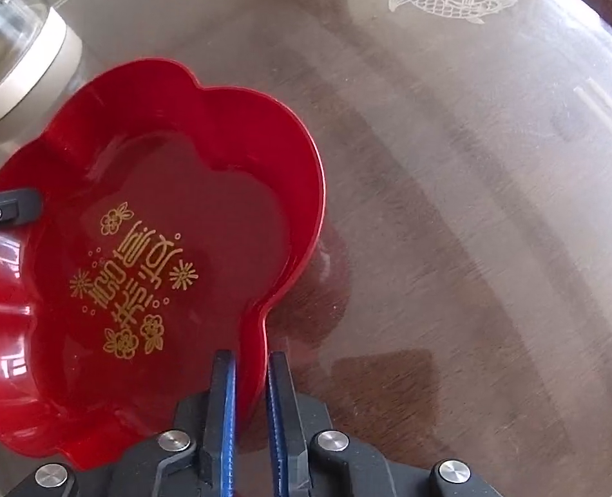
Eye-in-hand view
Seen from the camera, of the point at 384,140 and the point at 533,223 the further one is the point at 384,140.
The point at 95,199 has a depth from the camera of 18 cm.
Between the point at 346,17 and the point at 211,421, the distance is 22 cm.
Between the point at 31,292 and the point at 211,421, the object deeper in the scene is the point at 31,292.
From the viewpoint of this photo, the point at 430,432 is 13 cm away.
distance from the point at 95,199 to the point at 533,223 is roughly 21 cm
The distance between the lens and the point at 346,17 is 21 cm.
